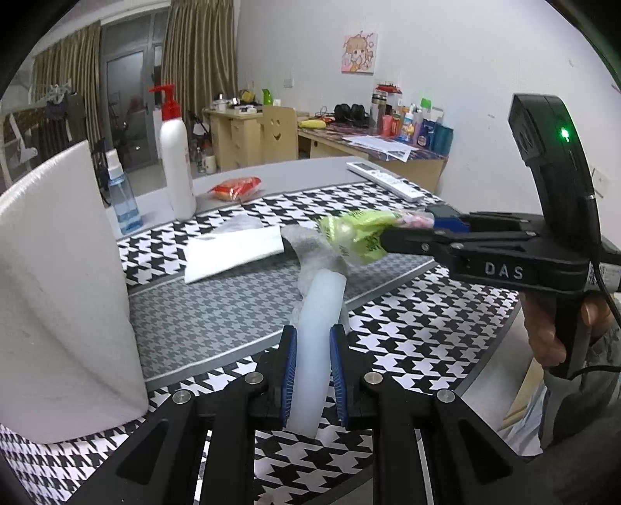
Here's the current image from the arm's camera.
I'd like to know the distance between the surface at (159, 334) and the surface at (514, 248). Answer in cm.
26.2
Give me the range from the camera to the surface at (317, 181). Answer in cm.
43.2
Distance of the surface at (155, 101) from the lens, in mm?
2240
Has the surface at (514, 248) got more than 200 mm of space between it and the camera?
Nope
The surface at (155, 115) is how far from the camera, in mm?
2355
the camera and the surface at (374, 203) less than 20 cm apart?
Nope
